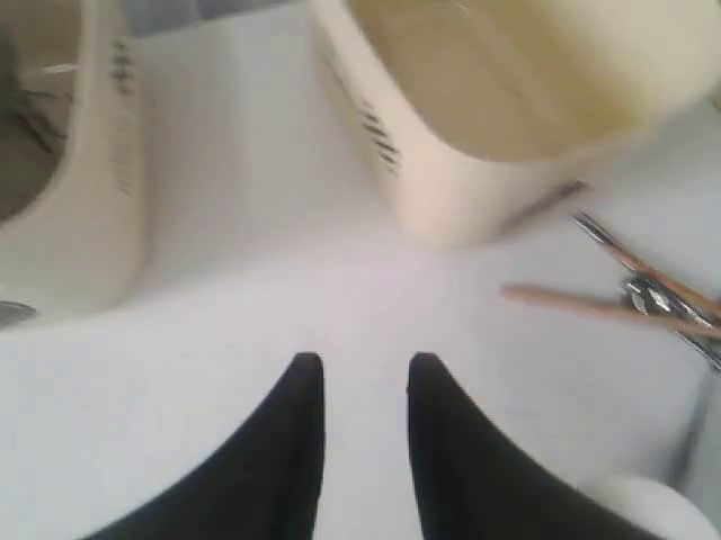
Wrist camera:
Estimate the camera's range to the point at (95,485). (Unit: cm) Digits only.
32.8
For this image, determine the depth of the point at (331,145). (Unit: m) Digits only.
0.429
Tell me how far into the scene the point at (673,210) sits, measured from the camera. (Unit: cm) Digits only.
41.1
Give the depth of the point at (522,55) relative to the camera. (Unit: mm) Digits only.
453
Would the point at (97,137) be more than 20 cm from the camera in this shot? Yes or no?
Yes.
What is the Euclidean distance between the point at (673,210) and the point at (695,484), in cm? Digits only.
18.7
